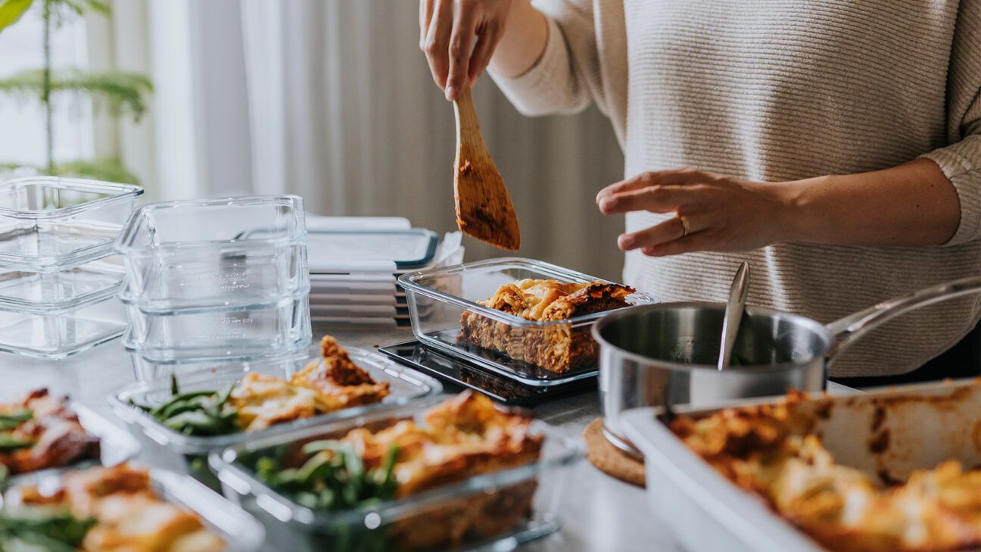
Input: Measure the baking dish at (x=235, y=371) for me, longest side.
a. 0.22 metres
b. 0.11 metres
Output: a.
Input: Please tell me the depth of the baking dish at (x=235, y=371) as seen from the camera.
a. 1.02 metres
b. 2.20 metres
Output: a.
